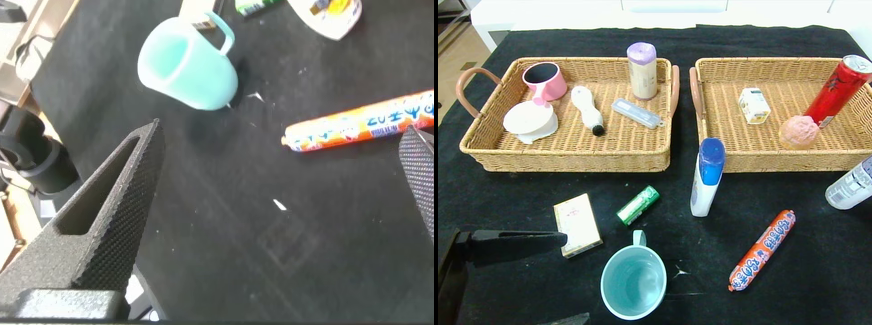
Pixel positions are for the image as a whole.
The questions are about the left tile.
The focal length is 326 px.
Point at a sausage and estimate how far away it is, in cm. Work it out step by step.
Position in the image: (386, 118)
Edge pixels: (382, 100), (390, 133)
Apparent size = √((390 - 382)² + (133 - 100)²) = 34 px
Actual size ≈ 2.9 cm
Distance from the camera = focal length × actual size / apparent size = 326 × 2.9 / 34 = 27.8 cm
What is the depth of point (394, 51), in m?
0.31
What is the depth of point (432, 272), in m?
0.25
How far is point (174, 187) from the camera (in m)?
0.42
